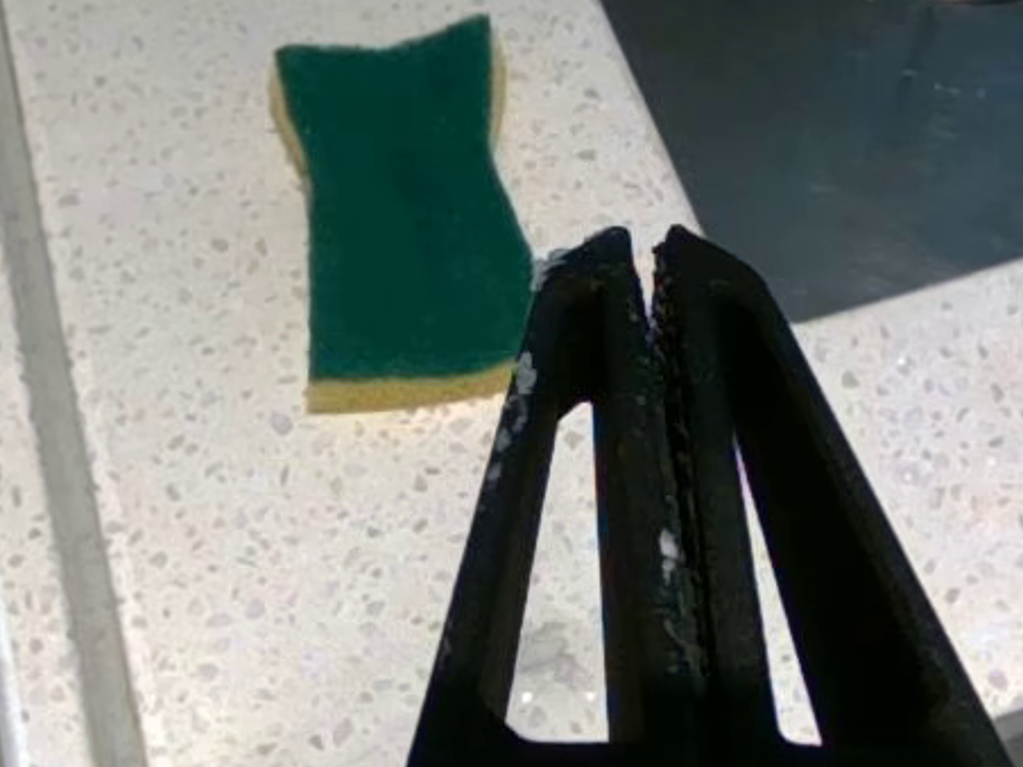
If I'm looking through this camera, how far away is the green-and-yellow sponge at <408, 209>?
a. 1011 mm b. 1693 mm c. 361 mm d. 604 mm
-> c
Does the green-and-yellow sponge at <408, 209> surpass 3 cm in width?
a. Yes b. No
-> a
